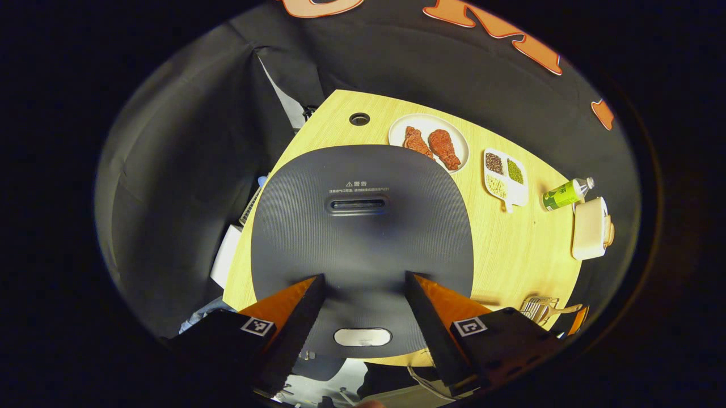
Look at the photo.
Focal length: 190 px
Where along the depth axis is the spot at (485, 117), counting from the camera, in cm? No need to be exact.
About 43 centimetres from the camera.
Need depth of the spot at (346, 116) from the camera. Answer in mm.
Close to 466 millimetres.
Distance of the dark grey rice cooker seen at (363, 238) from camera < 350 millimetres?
yes
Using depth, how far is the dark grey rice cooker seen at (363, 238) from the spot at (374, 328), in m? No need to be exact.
Estimated: 0.10 metres.
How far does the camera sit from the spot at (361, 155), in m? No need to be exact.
It's 0.19 metres away.
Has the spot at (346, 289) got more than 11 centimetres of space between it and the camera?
yes
